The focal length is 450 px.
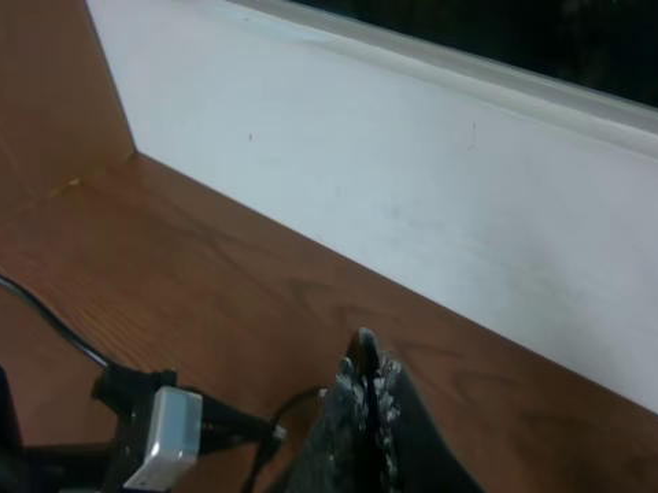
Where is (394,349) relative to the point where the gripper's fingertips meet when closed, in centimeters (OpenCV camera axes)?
(9.1, 12.0, 56.3)

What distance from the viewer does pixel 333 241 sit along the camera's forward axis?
78.5cm

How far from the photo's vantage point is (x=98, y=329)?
687 mm

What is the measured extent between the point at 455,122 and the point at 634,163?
191mm

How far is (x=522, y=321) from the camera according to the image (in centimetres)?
63.1

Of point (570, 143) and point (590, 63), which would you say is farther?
point (590, 63)

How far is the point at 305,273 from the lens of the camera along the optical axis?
76.2 cm

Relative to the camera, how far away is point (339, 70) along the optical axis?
56.4cm

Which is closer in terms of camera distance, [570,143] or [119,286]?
[570,143]

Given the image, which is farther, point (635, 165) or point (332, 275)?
point (332, 275)

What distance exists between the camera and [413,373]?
63.2 cm

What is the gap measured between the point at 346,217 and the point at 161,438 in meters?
0.523

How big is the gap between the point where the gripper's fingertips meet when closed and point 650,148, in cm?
43.8

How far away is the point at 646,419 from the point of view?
57.6 centimetres

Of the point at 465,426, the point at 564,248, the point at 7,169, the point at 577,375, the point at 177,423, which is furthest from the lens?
the point at 7,169

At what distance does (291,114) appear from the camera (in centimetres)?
66.0

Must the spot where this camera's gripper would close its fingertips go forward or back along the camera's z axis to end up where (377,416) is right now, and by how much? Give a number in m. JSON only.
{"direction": "back", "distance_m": 0.021}

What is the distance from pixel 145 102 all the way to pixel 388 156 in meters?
0.526

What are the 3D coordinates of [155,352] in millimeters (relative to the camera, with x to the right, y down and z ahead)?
(-247, 152, 658)

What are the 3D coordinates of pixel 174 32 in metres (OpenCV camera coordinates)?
(-0.237, -0.333, 0.705)

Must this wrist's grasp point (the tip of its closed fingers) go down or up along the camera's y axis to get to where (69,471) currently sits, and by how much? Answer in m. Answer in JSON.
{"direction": "down", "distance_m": 0.102}

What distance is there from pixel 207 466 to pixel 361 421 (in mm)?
552

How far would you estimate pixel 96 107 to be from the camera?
2.908 feet

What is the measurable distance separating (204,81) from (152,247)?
0.977ft

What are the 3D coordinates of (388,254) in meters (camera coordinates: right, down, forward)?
(0.098, 0.012, 0.718)

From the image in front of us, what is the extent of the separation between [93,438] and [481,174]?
1.906 ft

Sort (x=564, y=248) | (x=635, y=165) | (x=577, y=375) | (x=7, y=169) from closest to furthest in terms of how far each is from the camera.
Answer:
(x=635, y=165)
(x=564, y=248)
(x=577, y=375)
(x=7, y=169)
